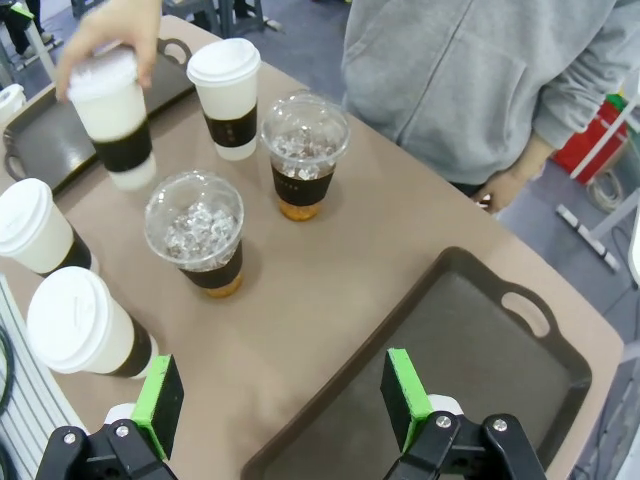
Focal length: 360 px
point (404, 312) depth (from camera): 416mm
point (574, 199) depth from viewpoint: 1777mm
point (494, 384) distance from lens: 393mm
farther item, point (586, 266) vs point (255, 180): Point (586, 266)
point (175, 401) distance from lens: 109mm
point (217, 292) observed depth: 398mm
